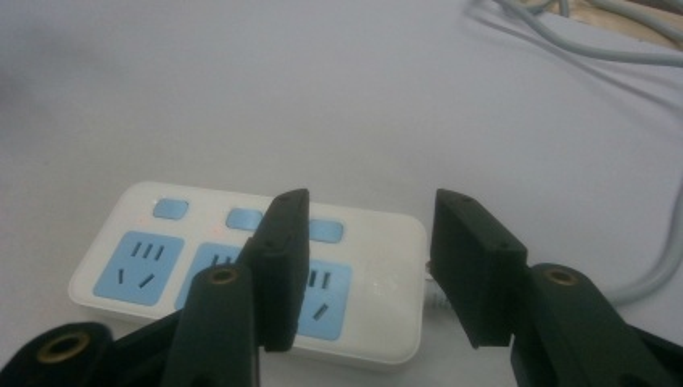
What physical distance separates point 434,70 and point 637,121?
0.478 ft

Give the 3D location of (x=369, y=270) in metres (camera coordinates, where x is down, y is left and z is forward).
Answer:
(0.035, -0.013, 0.162)

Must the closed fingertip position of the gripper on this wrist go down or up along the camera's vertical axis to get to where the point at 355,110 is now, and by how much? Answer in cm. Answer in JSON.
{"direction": "up", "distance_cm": 6.8}

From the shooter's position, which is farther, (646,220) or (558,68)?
(558,68)

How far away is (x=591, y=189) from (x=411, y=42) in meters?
0.181

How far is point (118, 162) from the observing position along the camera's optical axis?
244 mm

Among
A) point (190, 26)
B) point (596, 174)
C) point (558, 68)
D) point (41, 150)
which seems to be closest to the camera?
point (596, 174)

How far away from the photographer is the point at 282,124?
25.6cm

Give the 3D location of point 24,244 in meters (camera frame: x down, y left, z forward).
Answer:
(0.031, 0.192, 0.211)

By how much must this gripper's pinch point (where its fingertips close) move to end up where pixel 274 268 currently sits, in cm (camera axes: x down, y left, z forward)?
(0.9, 2.3, -4.0)

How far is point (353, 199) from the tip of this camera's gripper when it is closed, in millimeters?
107

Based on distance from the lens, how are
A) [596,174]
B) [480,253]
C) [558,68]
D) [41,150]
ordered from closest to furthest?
1. [480,253]
2. [596,174]
3. [41,150]
4. [558,68]

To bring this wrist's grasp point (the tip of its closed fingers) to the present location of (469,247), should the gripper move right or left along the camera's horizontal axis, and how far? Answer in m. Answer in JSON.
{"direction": "right", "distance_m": 0.020}

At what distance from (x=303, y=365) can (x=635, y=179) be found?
0.227 meters

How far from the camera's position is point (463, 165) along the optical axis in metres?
0.229

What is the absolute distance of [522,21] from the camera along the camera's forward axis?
0.311 metres

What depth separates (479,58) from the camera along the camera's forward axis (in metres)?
0.287

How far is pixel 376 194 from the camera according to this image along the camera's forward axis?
0.221 m

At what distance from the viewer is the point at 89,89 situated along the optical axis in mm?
289

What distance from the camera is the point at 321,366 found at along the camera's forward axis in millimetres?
167

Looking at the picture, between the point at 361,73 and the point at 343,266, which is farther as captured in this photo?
the point at 361,73

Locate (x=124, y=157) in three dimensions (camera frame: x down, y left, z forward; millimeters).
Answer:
(-26, 153, 246)

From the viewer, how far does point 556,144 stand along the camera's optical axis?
0.235 m

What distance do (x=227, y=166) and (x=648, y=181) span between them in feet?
0.882

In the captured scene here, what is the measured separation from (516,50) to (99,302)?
0.334 m

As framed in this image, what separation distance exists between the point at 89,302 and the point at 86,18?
325mm

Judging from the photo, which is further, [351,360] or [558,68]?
[558,68]
